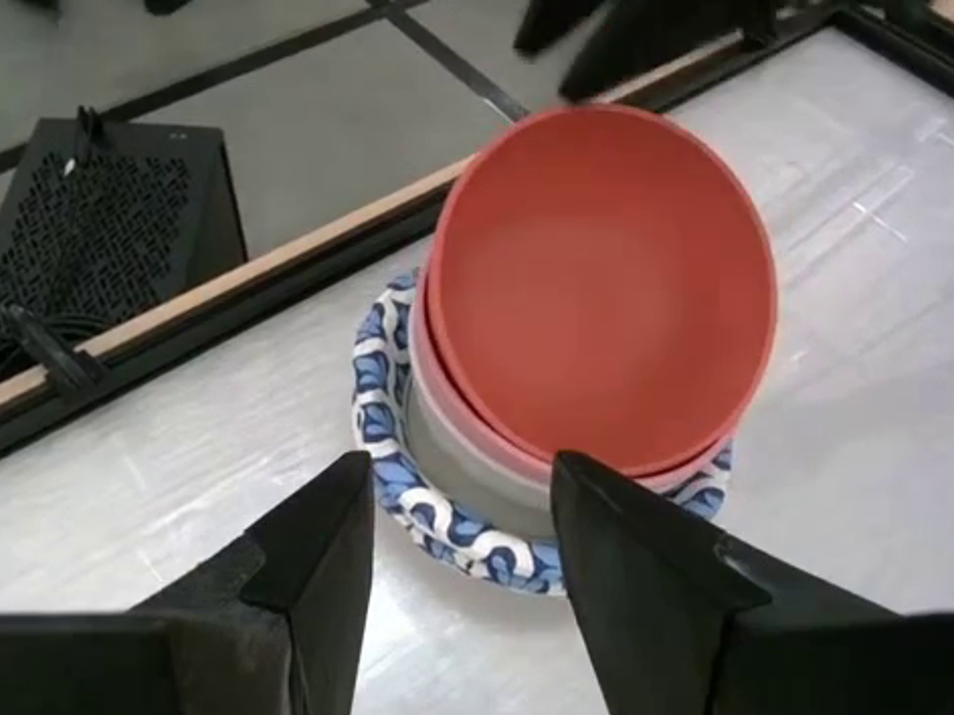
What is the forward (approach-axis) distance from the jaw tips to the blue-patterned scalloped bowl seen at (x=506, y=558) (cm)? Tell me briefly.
12.9 centimeters in the pointing direction.

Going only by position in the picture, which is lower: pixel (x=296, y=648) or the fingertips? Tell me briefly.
Pixel (x=296, y=648) is lower in the picture.

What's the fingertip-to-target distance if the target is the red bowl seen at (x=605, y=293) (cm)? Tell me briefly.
Estimated at 23.4 centimeters.

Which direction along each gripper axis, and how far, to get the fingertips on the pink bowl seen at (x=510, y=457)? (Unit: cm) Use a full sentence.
Move the gripper 3.0 centimeters right, 6.1 centimeters down and 12.4 centimeters forward.

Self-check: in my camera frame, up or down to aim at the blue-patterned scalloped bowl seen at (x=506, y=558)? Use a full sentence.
Shift down, then it points at the blue-patterned scalloped bowl seen at (x=506, y=558).

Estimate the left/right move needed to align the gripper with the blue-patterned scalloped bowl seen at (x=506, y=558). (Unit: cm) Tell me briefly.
Close to 3.2 centimeters right.

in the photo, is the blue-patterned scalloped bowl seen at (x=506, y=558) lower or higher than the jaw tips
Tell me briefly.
The blue-patterned scalloped bowl seen at (x=506, y=558) is lower in the photo.

